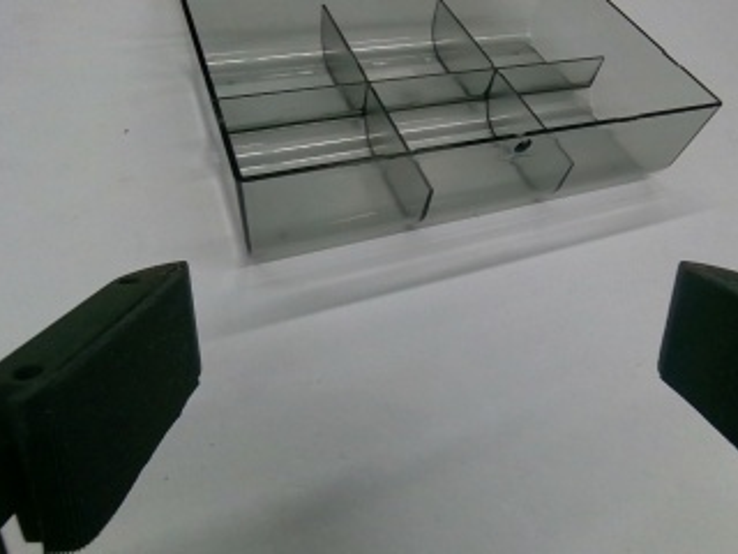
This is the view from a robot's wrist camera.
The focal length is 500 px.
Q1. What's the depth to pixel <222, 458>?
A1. 138 millimeters

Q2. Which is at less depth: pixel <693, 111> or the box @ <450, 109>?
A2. Pixel <693, 111>

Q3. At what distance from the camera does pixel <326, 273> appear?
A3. 175 millimeters

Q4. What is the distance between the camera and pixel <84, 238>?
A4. 174 millimeters

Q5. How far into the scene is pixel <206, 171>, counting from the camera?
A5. 197 millimeters

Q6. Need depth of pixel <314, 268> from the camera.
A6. 176 millimeters

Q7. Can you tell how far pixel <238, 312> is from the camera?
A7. 164 millimeters

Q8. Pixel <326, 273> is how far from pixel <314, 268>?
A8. 4 millimeters

